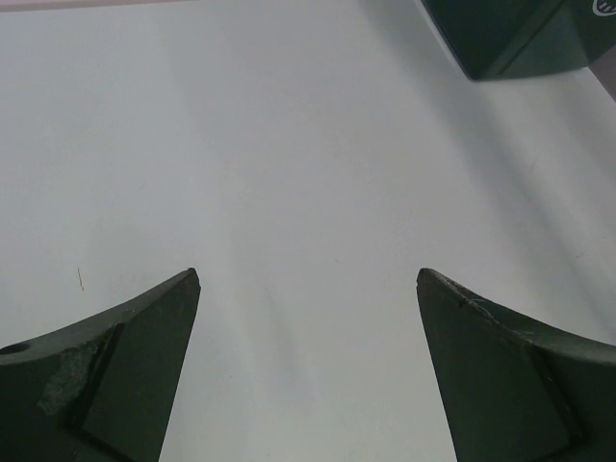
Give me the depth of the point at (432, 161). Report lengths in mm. ~517 mm
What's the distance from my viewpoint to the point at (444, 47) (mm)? ~618 mm
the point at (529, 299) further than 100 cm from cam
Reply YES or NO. NO
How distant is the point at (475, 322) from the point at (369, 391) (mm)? ~322 mm
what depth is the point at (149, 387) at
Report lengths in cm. ~10.8 cm
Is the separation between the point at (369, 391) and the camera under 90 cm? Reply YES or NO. YES
